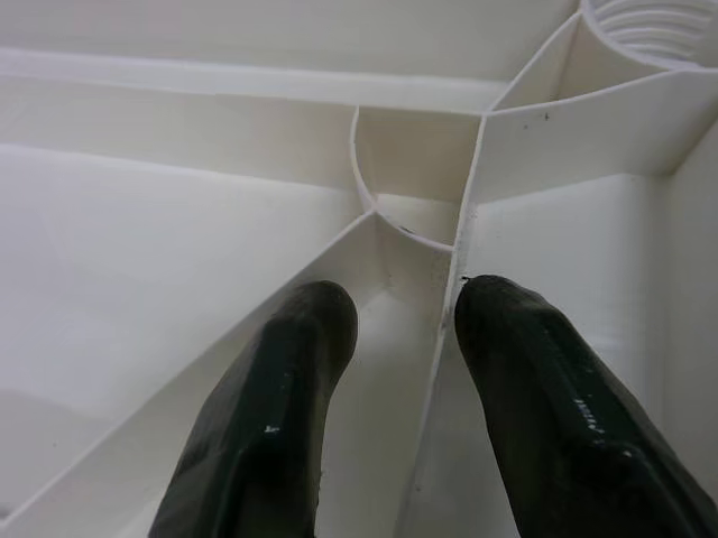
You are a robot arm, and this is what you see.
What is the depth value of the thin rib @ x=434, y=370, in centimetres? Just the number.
9.8
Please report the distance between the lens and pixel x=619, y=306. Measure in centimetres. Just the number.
11.6
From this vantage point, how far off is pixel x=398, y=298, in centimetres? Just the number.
12.5
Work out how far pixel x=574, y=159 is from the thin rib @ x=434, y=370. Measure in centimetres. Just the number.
7.9
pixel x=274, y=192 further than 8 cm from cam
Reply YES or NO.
YES
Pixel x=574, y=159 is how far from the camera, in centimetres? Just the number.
13.3
